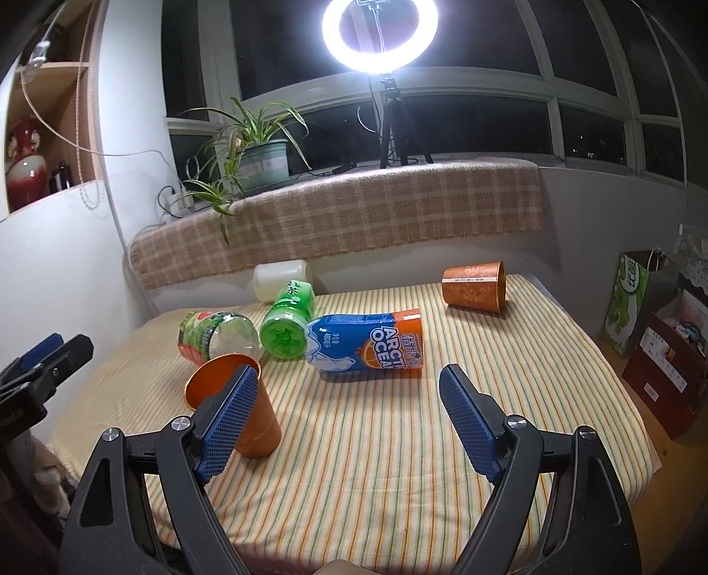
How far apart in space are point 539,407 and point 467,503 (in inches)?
4.54

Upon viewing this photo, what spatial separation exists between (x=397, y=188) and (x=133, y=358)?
1.851 feet

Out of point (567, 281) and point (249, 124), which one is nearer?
point (567, 281)

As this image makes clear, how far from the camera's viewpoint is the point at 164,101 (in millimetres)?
576

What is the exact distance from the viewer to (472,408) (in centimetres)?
7.8

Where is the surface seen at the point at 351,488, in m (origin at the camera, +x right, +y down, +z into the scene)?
(0.002, 0.152, 0.173)

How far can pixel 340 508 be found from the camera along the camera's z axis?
15.8 cm

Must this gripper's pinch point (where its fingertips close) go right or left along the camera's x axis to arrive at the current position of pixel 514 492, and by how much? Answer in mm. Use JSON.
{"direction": "right", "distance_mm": 37}

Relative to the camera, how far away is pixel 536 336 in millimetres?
275

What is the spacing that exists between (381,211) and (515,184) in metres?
0.25

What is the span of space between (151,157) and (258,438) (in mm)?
821

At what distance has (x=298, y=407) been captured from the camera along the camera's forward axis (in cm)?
26.2

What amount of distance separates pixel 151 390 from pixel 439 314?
0.43 metres

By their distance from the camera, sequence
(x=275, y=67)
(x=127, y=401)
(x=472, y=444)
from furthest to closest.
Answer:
(x=275, y=67) > (x=127, y=401) > (x=472, y=444)

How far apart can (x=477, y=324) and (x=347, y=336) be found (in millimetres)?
178

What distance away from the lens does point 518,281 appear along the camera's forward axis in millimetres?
391

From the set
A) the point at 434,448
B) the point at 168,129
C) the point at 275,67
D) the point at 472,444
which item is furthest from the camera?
the point at 275,67

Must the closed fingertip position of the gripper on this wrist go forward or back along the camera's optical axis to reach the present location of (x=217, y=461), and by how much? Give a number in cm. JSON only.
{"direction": "back", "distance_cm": 6.1}

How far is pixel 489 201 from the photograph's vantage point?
402 millimetres

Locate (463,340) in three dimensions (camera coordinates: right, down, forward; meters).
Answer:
(0.139, 0.055, 0.306)

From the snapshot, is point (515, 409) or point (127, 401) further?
point (127, 401)

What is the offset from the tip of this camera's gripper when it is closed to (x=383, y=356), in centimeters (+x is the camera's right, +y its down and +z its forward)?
(3.3, 2.4, 13.2)

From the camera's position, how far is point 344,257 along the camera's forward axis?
1.572 ft

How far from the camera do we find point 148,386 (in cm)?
31.1

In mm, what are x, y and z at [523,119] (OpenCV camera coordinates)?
(807, -806, 868)

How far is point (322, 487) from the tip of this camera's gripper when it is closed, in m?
0.13

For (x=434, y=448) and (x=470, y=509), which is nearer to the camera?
(x=470, y=509)
